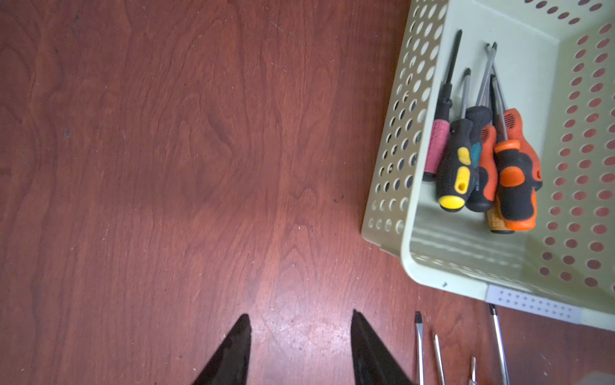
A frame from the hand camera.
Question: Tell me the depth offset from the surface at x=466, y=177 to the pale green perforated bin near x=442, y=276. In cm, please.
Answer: -4.3

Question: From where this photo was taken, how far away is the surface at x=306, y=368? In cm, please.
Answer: 20.2

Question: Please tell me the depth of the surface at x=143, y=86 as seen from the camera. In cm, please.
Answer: 19.0

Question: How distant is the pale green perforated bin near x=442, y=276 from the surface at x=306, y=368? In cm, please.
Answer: 15.1

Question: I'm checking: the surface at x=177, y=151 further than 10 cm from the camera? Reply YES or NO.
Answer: YES

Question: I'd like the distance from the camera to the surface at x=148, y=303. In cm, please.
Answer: 18.4

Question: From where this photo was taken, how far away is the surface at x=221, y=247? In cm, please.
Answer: 19.5

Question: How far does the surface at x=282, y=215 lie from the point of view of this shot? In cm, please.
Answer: 20.4

